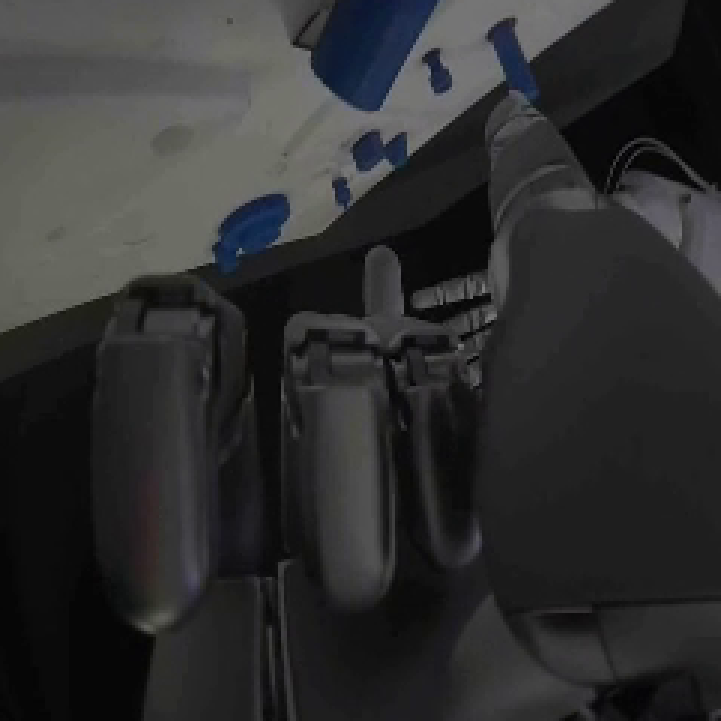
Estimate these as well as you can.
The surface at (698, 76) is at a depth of 72.7 cm.
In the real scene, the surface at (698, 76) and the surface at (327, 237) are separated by 111.5 cm, point to point.
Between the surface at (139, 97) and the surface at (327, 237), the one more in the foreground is the surface at (139, 97).
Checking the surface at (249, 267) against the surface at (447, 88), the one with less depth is the surface at (447, 88).
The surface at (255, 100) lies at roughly 19.4 cm from the camera.
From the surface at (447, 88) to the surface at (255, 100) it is 10.9 cm.
